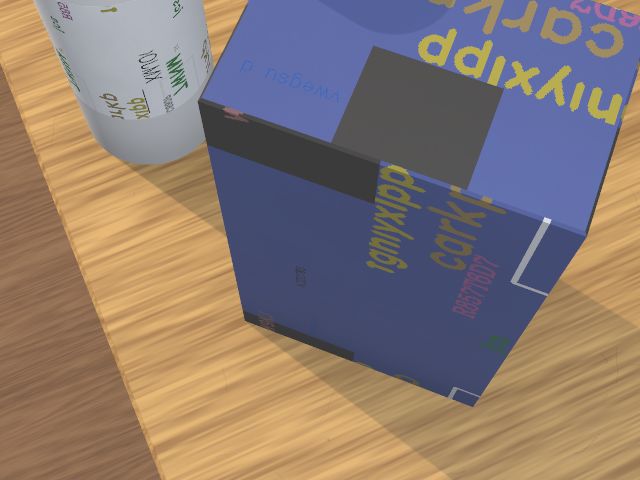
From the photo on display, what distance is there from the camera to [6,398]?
1.345m

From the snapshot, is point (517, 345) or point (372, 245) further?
point (517, 345)

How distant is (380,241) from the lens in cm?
27.4

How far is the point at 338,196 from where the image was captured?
10.13 inches

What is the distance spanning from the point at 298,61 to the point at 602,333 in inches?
8.49

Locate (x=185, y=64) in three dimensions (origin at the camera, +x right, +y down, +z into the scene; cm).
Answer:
(-5.2, -6.7, 37.5)

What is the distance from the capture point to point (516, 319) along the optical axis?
0.942ft

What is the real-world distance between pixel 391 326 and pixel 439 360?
26mm

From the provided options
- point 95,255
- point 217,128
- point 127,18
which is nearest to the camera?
point 217,128

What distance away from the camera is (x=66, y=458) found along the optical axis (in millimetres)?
1314

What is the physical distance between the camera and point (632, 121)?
43.8 centimetres

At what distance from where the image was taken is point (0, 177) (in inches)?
58.02

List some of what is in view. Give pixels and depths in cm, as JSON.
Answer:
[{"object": "box", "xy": [413, 170], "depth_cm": 23.1}]

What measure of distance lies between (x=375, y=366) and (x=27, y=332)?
108.7 centimetres

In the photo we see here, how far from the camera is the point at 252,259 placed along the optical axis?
1.078ft

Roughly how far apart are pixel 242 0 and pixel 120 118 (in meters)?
0.105

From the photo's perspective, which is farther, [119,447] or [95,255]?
[119,447]

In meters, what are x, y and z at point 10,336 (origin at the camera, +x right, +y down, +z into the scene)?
(-0.437, 0.136, 1.379)
